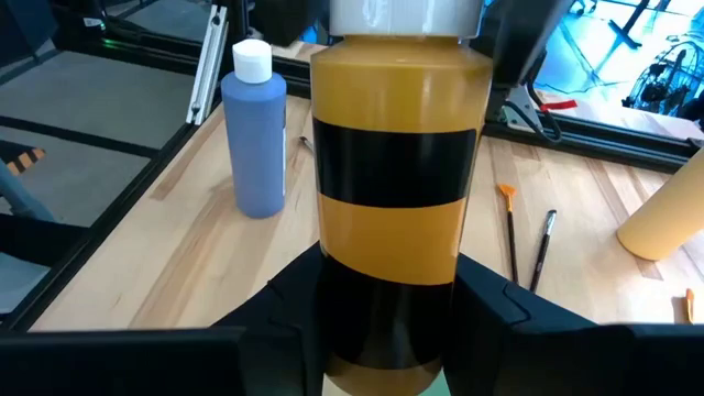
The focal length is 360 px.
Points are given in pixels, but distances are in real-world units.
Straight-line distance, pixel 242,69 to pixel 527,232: 0.328 m.
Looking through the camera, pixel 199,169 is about 0.392 m away.
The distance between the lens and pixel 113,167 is 1.505 m.
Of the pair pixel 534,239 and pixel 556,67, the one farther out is pixel 556,67.
